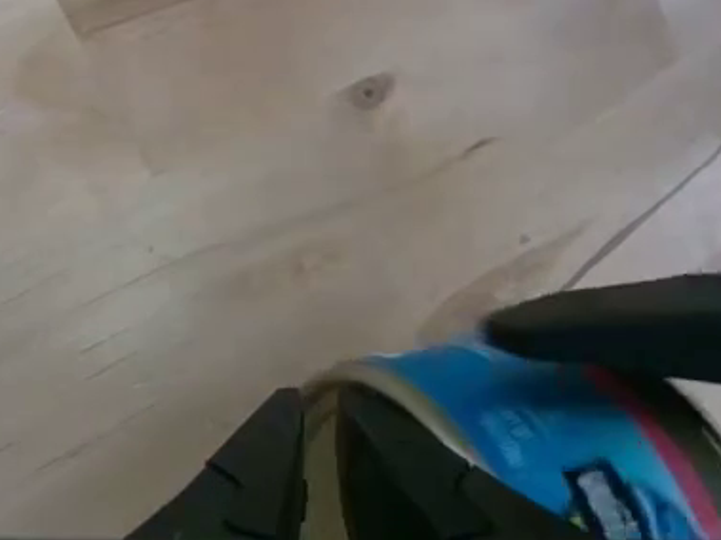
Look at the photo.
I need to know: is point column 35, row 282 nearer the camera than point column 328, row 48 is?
yes
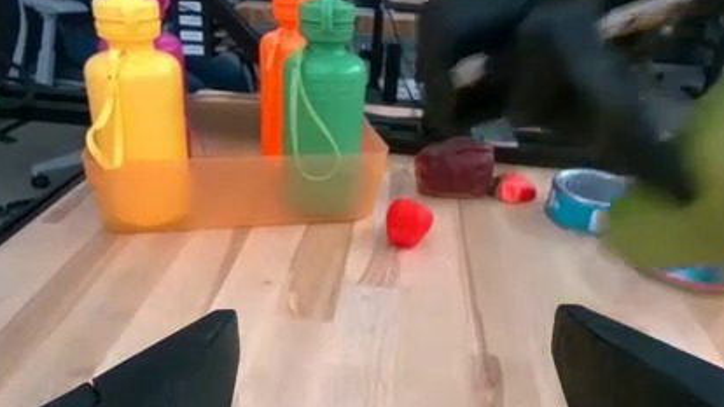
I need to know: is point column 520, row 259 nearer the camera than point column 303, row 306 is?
no
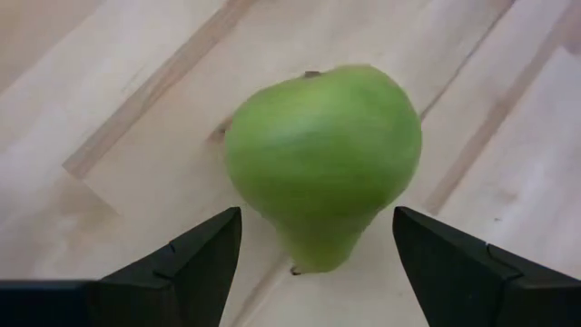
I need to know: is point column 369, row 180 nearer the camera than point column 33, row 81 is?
yes
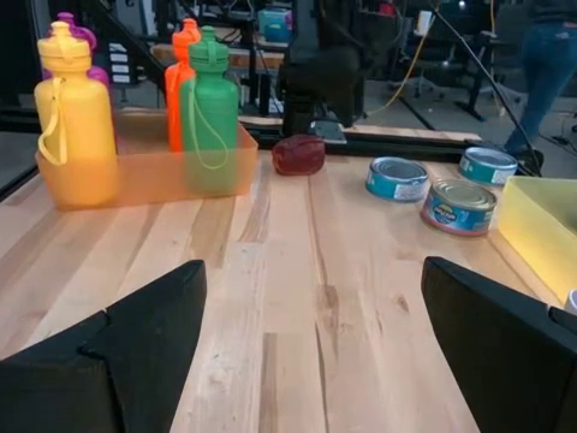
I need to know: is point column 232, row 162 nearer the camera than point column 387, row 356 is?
no
